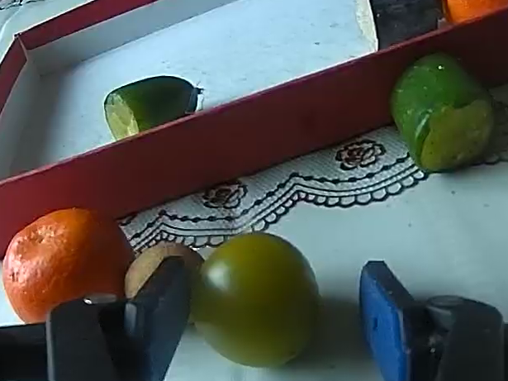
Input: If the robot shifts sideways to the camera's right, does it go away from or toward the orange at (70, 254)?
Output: away from
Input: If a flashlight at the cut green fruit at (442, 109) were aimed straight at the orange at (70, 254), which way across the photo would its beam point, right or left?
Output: left
